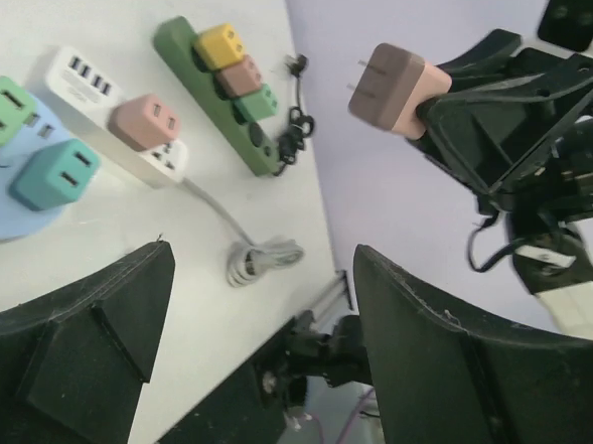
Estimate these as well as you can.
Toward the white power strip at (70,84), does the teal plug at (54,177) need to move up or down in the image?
up
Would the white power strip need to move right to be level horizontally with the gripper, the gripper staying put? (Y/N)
Y
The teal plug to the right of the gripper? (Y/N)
N
